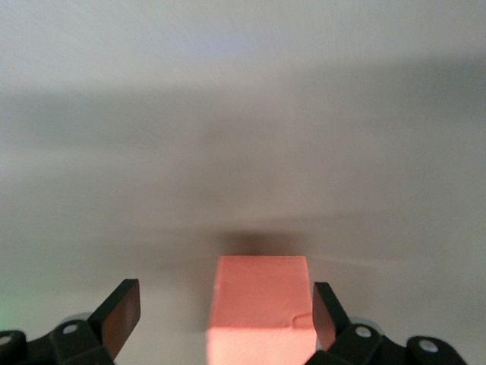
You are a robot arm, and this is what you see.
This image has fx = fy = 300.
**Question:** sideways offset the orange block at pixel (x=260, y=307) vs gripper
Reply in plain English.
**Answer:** The lateral offset of the orange block at pixel (x=260, y=307) from the gripper fingertips is 19 mm right.

